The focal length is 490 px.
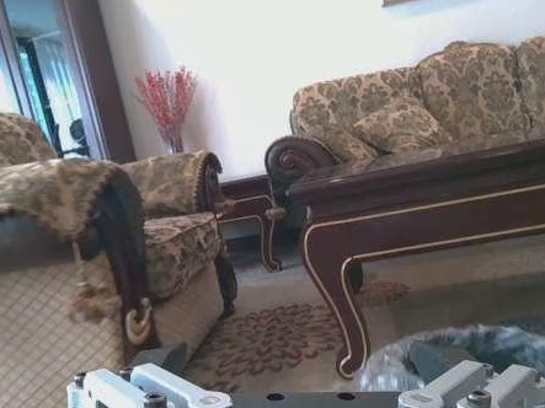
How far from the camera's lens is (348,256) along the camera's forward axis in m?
1.170

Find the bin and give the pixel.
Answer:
(482, 358)

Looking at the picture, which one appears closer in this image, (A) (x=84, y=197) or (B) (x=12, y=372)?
(A) (x=84, y=197)

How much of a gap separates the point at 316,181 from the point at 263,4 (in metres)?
2.321

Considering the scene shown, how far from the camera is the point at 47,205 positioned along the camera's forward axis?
0.902 meters

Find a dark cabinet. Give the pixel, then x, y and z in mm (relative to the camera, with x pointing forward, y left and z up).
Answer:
(16, 75), at (3009, 1552, 778)

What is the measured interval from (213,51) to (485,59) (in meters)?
1.660

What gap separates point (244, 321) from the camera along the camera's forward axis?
6.012ft

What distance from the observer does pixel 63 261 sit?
96.7cm

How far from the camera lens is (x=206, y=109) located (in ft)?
10.832

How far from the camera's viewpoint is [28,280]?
106.2 cm

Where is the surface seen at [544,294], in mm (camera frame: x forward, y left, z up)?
(1500, -858, -285)

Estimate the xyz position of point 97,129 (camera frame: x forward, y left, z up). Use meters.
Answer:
(3.011, 1.065, 0.451)

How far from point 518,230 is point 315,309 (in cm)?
88.1

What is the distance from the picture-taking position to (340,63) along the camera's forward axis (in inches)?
123.90

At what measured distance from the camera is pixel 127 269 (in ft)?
3.709

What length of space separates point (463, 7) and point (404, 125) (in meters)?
0.992

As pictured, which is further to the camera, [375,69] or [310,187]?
[375,69]

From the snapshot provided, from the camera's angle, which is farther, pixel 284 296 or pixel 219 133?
pixel 219 133
